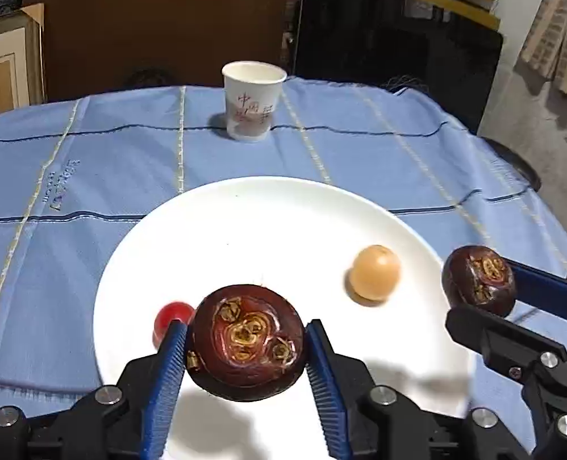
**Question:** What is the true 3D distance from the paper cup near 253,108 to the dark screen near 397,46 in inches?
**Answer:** 41.8

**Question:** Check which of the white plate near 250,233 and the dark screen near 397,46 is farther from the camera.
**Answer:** dark screen

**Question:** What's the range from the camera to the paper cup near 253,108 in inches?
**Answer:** 14.8

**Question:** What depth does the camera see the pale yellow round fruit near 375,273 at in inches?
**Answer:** 9.6

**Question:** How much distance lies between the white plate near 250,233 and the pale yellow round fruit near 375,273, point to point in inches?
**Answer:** 4.2

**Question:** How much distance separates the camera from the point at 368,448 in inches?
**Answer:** 2.6

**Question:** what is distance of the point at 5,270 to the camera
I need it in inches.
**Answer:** 8.7

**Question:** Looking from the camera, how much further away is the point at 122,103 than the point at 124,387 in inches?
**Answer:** 13.9

